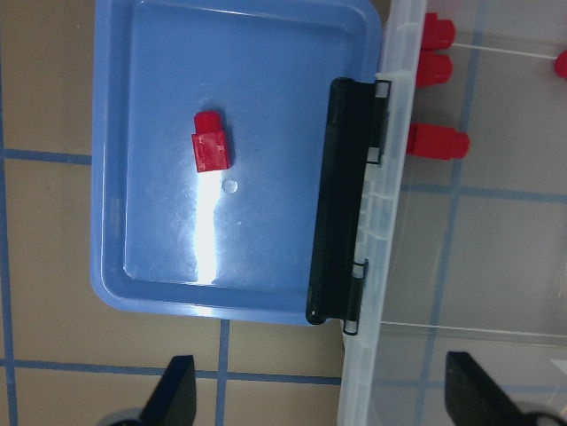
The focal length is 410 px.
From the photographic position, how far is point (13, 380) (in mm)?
470

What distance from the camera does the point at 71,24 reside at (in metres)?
0.394

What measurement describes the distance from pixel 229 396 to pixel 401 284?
0.241 metres

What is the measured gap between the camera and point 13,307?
1.481 ft

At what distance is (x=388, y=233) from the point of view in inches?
10.55

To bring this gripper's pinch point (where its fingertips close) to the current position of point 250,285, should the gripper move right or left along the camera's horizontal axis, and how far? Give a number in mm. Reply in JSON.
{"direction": "left", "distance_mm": 53}

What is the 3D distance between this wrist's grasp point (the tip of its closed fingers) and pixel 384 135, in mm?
160

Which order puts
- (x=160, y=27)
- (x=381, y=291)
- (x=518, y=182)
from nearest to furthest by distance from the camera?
(x=381, y=291), (x=160, y=27), (x=518, y=182)

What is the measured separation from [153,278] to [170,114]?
17.7 centimetres

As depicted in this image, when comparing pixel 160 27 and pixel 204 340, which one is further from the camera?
pixel 204 340

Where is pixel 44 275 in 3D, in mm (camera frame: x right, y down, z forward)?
(-264, 69, 445)

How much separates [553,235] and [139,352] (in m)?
0.488

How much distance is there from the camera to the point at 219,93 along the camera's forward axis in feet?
1.361

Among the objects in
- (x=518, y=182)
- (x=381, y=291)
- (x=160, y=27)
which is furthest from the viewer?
(x=518, y=182)

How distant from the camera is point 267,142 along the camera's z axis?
42.7 cm

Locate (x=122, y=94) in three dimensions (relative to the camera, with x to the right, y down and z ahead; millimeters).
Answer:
(-162, -116, 402)

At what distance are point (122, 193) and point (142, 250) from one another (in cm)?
6.6

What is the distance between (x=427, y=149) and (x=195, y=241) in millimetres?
258

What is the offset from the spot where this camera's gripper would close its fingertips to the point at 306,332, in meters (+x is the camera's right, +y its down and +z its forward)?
(0.011, 0.080, 0.312)

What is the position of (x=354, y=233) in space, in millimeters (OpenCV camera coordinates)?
(47, 15, 287)

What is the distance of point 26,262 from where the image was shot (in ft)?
1.447

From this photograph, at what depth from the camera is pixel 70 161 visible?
1.380ft

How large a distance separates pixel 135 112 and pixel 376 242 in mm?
282

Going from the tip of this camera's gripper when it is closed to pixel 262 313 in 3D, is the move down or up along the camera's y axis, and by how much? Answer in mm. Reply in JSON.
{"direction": "down", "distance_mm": 51}

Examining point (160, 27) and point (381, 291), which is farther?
point (160, 27)

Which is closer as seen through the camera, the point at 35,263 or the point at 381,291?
the point at 381,291

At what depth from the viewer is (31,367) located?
1.534 ft
